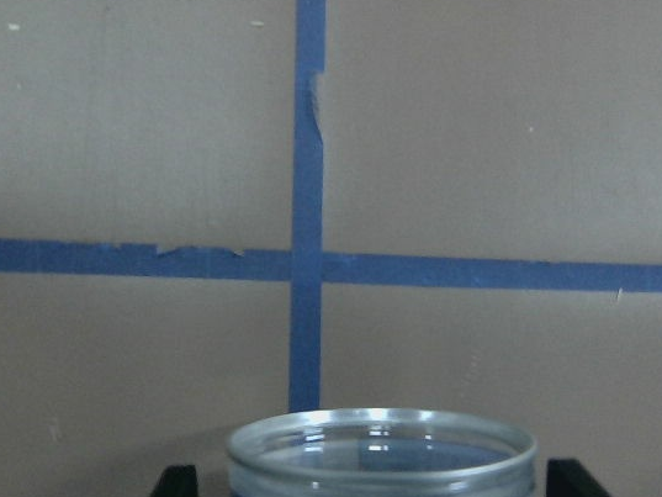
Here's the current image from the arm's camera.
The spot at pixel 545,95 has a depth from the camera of 21.8 centimetres.
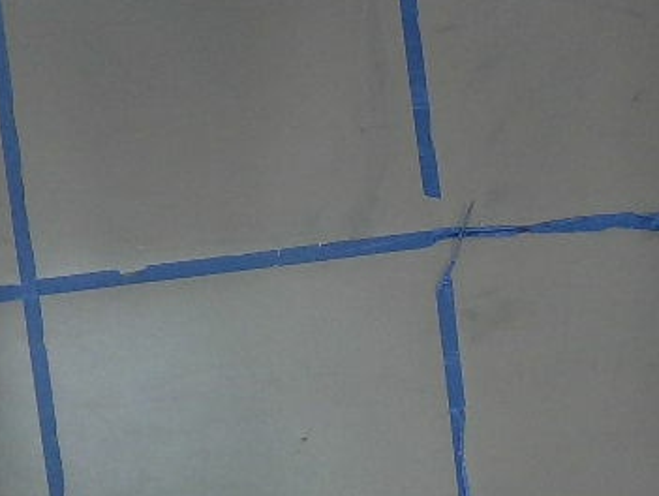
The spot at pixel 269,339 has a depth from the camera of 52.3 centimetres.
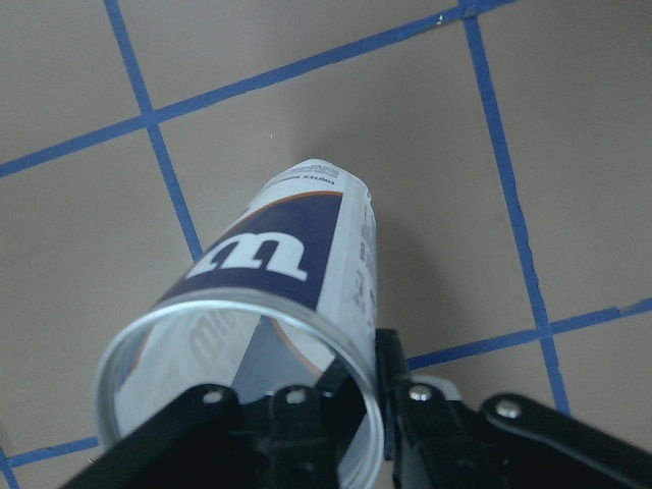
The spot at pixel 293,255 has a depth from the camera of 15.1 centimetres.
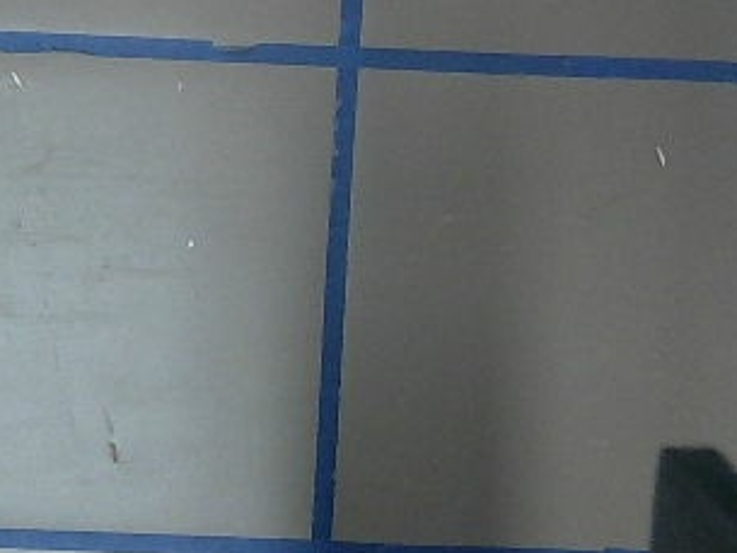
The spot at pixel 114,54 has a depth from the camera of 50.9 centimetres.
